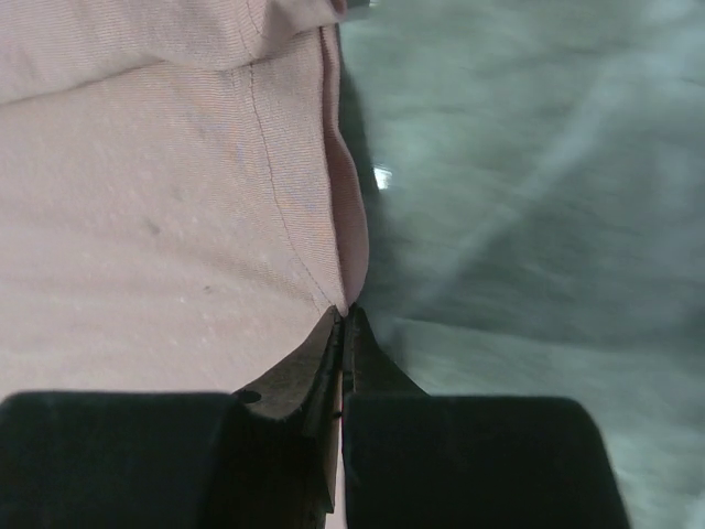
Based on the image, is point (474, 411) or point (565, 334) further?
point (565, 334)

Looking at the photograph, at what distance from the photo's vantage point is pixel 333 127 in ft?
0.393

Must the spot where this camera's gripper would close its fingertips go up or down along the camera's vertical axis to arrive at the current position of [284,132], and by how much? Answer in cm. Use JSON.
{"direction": "up", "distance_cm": 5.7}

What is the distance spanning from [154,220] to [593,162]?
0.503 ft

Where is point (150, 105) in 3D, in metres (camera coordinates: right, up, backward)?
(-0.071, 0.053, -0.145)

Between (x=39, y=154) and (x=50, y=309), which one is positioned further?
(x=50, y=309)

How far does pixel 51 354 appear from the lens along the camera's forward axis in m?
0.257

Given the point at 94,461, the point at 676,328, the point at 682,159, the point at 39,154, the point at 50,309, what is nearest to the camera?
the point at 94,461

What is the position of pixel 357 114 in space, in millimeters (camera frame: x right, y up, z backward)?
(-1, 41, -119)

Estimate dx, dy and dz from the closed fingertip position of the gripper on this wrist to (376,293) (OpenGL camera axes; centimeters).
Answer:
(1.1, 0.8, -0.1)

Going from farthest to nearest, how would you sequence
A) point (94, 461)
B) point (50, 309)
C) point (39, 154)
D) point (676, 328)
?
point (50, 309) → point (39, 154) → point (676, 328) → point (94, 461)

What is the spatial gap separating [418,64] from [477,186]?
35 mm

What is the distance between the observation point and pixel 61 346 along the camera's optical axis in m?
0.249

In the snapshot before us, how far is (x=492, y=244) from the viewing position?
125 mm

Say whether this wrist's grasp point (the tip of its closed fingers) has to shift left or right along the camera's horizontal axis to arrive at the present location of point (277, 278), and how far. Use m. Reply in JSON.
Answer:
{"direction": "left", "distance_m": 0.026}

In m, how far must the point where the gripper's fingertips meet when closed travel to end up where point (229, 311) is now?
0.058

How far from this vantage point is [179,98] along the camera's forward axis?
0.458 feet

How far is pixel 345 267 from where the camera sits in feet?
0.471

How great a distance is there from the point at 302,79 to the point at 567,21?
0.217ft

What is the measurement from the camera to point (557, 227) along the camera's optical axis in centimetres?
11.7

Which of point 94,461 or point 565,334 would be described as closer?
point 94,461

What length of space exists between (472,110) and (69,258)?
0.193m

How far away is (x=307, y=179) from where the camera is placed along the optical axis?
134mm

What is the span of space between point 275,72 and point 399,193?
0.049 m

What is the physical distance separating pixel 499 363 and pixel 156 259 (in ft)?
0.463

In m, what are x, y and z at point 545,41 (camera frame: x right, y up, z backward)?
(0.041, 0.049, -0.095)

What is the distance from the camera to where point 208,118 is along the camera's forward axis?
0.139 metres
